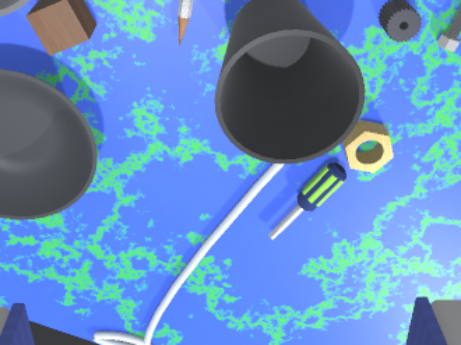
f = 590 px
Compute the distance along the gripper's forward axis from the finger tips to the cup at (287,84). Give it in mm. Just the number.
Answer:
269
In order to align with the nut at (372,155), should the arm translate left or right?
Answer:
right
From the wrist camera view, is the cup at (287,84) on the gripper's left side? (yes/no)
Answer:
no
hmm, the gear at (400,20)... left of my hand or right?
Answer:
right
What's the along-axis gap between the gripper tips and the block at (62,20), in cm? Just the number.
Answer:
26.5
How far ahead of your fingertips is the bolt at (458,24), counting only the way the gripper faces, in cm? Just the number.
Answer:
28.5
